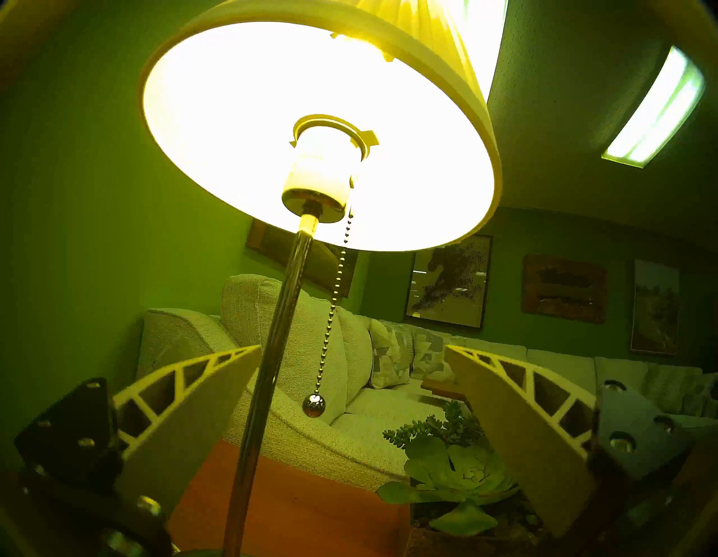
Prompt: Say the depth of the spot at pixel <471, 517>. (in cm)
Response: 20.6 cm

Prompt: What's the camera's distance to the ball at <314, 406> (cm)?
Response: 15.5 cm

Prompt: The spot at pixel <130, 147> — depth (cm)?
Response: 52.0 cm

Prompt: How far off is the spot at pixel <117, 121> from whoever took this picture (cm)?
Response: 47.3 cm

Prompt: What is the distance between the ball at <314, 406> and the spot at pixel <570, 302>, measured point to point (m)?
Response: 3.104 m

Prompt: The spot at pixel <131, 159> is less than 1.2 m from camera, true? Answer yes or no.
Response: yes

